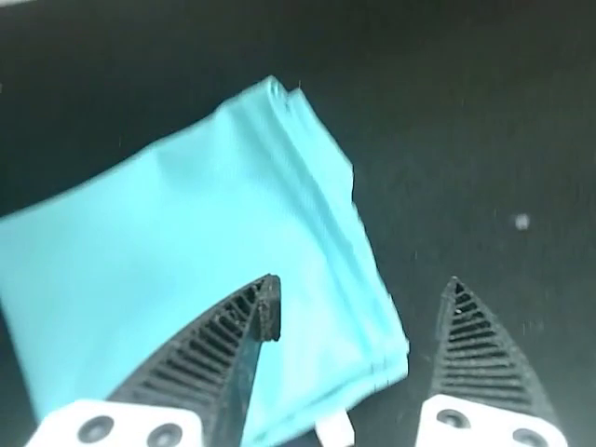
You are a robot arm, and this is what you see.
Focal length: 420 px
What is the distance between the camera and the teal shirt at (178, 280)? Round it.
0.21 metres
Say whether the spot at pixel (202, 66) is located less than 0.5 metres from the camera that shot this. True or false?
True
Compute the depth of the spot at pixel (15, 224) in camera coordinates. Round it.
0.22 metres
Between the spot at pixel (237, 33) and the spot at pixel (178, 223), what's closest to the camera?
The spot at pixel (178, 223)
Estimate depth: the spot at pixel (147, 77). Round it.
0.25 metres
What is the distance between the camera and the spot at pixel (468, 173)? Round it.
0.23 metres
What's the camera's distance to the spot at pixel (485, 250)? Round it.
0.22 metres
